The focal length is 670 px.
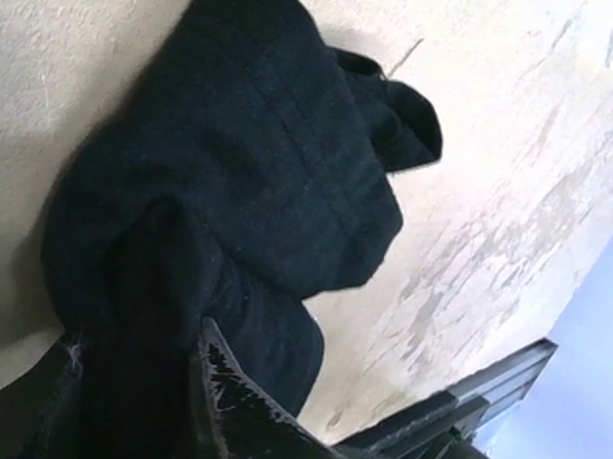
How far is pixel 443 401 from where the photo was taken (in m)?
0.512

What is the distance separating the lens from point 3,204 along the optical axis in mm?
120

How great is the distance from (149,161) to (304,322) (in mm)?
85

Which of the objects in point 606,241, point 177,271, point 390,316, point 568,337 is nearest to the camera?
point 177,271

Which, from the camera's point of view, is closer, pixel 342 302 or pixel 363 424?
pixel 342 302

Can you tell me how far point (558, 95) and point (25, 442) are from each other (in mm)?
319

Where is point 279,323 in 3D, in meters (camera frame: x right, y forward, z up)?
(-0.008, 0.188, -0.026)

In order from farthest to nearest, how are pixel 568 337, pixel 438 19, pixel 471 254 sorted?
pixel 568 337
pixel 471 254
pixel 438 19

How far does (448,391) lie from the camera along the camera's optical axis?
1.718 ft

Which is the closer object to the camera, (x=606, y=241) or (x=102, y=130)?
(x=102, y=130)

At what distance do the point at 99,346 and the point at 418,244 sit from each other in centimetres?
19.5

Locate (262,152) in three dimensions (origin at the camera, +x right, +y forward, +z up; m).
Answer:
(-0.011, 0.154, 0.018)

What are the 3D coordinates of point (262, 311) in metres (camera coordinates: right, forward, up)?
(-0.012, 0.179, -0.022)

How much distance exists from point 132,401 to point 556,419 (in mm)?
721

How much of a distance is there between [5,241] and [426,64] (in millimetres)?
149

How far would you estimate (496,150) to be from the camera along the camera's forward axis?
0.319 meters

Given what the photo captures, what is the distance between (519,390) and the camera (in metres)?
0.742

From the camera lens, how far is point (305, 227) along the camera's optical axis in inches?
6.96

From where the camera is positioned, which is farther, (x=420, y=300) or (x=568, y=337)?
(x=568, y=337)

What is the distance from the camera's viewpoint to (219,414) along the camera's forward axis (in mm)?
91

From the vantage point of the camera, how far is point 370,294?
0.294 meters

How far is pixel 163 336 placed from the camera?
133 millimetres
